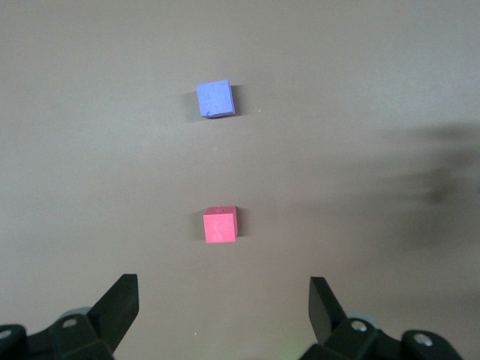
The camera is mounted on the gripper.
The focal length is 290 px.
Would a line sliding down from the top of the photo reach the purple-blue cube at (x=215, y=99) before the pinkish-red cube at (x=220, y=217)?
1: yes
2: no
1
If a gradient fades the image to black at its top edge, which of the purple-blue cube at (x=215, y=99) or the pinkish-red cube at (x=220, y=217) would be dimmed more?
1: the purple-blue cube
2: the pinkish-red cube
1
